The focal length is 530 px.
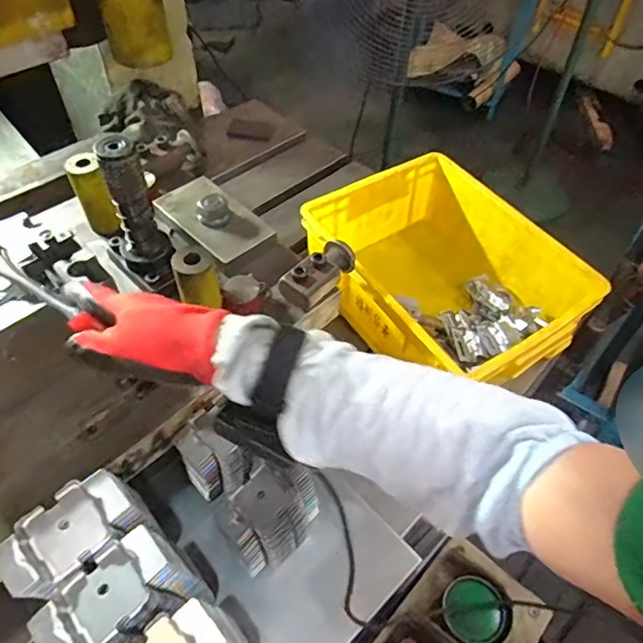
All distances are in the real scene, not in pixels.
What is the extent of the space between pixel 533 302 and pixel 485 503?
1.656ft

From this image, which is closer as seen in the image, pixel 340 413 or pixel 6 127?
pixel 340 413

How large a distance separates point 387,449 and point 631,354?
5.206ft

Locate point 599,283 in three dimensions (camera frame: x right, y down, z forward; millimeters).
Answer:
(355, -50, 657)

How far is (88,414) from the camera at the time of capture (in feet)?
1.767

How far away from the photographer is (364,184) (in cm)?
76.4

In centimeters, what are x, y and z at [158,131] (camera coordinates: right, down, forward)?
(-28.4, -33.3, 92.0)

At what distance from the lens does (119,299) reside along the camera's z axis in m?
0.400

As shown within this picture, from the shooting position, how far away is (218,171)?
0.989m

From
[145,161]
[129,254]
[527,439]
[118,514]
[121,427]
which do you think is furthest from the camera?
[145,161]

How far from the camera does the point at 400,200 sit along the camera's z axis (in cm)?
81.5

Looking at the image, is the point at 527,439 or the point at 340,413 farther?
the point at 340,413

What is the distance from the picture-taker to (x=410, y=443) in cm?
34.7

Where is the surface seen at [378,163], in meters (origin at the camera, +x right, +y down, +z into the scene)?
(0.243, -0.669, 2.180)

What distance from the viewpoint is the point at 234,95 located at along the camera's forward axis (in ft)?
6.804

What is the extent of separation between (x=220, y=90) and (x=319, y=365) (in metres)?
1.989

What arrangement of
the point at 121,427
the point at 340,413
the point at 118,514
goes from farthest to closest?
the point at 121,427, the point at 118,514, the point at 340,413

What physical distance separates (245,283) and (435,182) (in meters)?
0.409

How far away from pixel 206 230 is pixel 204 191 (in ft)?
0.263

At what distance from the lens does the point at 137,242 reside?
0.597 m

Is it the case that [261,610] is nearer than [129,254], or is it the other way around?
[261,610]

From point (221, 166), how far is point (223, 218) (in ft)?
1.208

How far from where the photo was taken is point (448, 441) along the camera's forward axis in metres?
0.337
